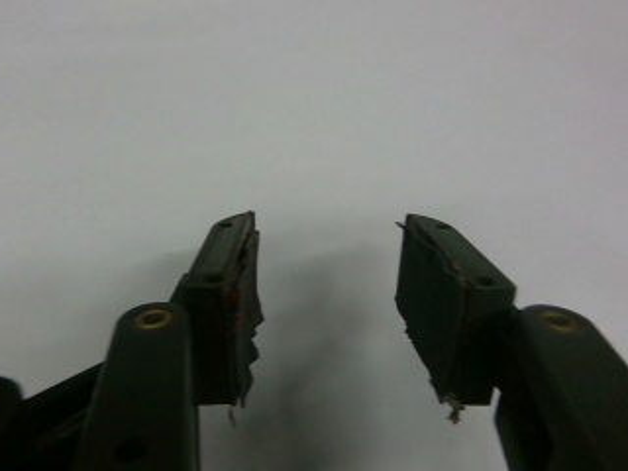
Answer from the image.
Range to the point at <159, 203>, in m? About 0.147 metres from the camera.
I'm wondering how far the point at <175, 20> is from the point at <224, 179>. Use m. Straight line: 0.094 metres.
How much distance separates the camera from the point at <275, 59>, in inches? 7.4 inches or so.
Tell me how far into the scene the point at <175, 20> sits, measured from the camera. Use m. Roughly 0.193 metres.
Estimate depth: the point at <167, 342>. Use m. Somewhere near 0.065 metres.
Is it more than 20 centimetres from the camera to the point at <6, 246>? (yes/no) No
